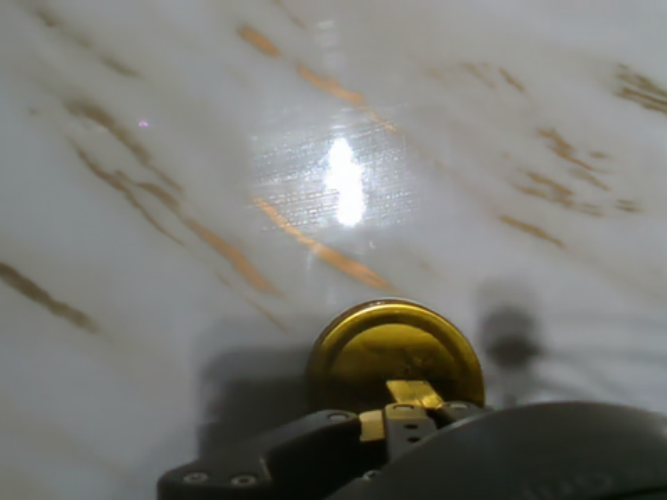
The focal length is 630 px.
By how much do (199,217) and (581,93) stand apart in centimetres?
16.9

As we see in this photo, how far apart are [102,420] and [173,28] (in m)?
0.17

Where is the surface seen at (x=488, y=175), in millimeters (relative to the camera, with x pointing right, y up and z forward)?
(65, 31, 268)

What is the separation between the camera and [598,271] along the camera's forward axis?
0.27 meters

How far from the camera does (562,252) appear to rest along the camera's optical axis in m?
0.27

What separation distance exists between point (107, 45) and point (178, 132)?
0.05 meters

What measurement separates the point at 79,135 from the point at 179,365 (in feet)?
0.34

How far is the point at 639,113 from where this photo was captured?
273mm

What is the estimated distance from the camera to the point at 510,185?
26.8 cm

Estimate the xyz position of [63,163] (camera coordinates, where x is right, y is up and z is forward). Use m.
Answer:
(-0.112, 0.036, 0.256)

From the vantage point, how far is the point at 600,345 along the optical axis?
27.0 cm

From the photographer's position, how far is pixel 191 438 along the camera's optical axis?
0.26 meters

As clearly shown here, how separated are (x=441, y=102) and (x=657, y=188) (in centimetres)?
9.8

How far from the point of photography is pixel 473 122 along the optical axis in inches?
10.55

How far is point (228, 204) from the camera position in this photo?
0.26 metres

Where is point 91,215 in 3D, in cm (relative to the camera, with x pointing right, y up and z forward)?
(-10.0, 1.4, 25.7)

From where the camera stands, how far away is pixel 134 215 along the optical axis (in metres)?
0.26

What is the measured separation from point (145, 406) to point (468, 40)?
204 millimetres
